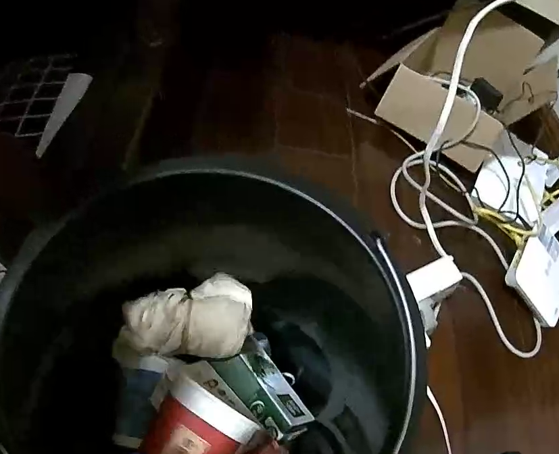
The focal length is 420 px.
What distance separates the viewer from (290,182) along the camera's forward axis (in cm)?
25.8

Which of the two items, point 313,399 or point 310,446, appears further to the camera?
point 313,399

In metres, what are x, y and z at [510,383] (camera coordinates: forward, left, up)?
(0.450, -0.301, -0.190)

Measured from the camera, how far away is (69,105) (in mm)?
508

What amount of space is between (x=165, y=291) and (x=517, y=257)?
46.8 cm

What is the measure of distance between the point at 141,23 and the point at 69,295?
1.657 ft

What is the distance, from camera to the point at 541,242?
0.529 meters

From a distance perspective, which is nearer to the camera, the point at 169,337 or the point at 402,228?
the point at 169,337

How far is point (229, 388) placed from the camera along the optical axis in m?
0.318

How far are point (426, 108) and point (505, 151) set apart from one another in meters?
0.175

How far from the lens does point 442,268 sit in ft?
1.454

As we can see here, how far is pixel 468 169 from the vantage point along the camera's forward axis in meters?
0.649

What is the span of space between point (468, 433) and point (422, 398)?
0.304 meters

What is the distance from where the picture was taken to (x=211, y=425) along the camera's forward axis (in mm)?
222

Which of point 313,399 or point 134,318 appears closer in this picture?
point 134,318

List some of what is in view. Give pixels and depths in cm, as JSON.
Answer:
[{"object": "crumpled beige cloth", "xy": [192, 312], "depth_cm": 32.2}, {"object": "round black trash bin", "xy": [399, 300], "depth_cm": 22.0}, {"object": "green carton", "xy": [265, 384], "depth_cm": 31.9}, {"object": "white router", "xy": [541, 271], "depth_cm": 51.1}, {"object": "red paper cup", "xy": [189, 450], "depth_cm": 21.9}]

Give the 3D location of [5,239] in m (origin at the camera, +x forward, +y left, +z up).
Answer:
(0.220, 0.171, 0.004)

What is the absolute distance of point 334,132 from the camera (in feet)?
2.156
